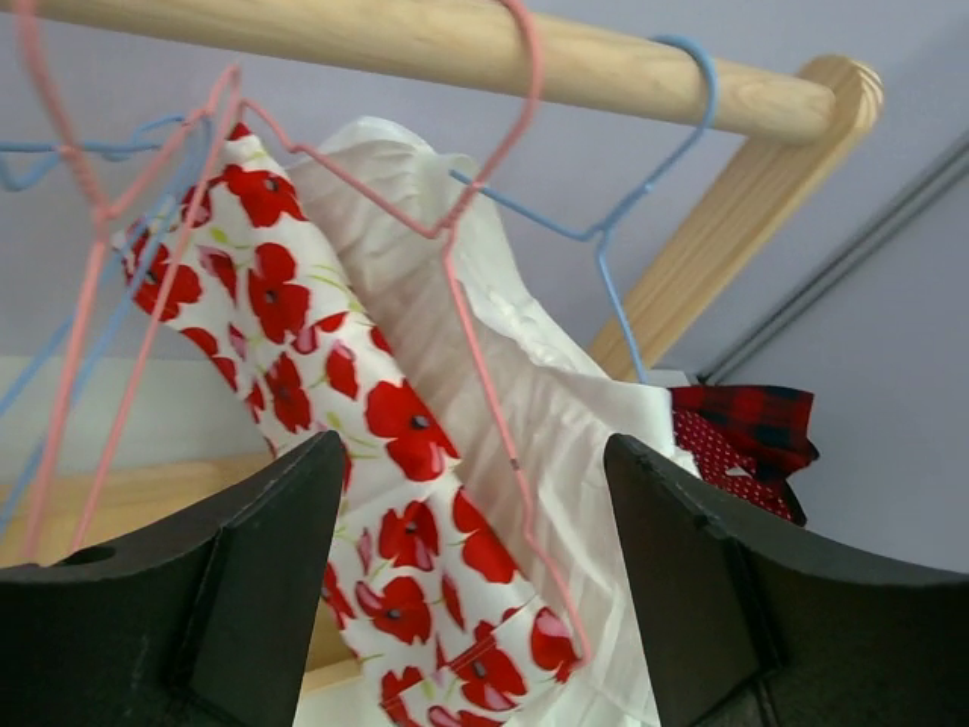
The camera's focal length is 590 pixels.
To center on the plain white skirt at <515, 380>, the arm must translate right.
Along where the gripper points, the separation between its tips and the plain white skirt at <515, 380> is 0.127 m.
